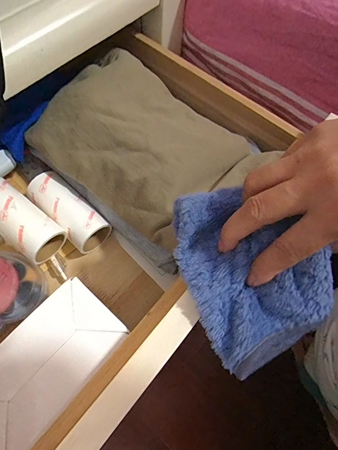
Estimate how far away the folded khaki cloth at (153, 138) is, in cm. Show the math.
Endpoints: (87, 67), (239, 186)
Actual span ~ 21.6 cm
Span in the image = sqrt((239 - 87)**2 + (186 - 67)**2) = 193 px
Focal length ~ 290 px
Distance = focal length * actual span / span in the image = 290 * 21.6 / 193 = 32.5 cm
